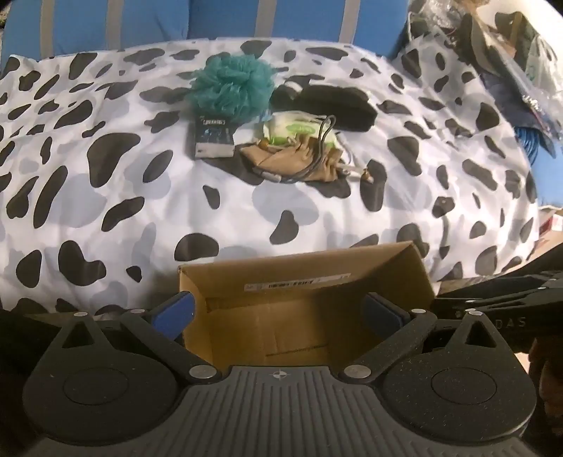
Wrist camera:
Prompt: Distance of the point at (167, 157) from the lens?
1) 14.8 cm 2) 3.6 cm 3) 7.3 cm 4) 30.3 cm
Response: 4

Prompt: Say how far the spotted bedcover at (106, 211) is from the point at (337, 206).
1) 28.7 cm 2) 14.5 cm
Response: 1

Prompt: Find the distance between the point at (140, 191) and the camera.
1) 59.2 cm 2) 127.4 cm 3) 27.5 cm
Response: 3

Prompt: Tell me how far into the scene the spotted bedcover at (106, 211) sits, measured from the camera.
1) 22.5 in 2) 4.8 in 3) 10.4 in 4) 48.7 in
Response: 3

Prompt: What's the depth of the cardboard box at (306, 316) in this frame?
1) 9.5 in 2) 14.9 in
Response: 2

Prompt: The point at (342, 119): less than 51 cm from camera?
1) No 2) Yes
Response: 2

